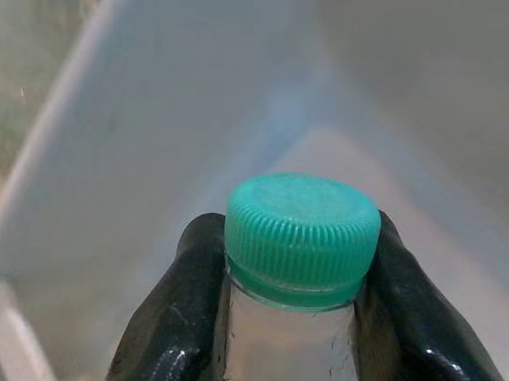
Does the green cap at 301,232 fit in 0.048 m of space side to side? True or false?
True.

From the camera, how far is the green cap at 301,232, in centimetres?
6.3

